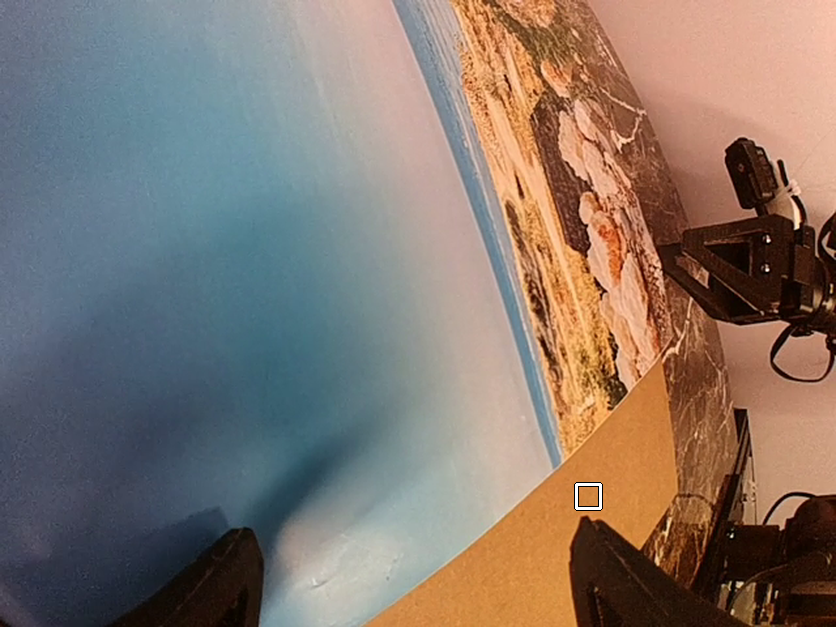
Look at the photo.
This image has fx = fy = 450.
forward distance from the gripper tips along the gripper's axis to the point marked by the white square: 8.3 cm
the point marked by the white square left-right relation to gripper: Right
